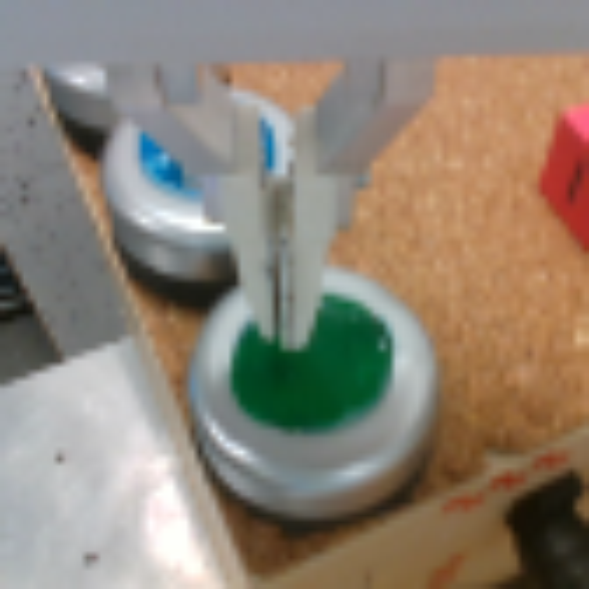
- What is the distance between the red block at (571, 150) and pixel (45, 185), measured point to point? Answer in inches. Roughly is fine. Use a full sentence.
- Measured in 3D, the distance from the red block at (571, 150) to pixel (45, 185) is 38 inches.
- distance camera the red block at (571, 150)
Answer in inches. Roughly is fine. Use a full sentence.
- The camera sees the red block at (571, 150) at a depth of 9 inches.
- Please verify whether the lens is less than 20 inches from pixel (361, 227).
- yep
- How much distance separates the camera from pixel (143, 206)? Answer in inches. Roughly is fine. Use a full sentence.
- The picture puts pixel (143, 206) at a depth of 9 inches.
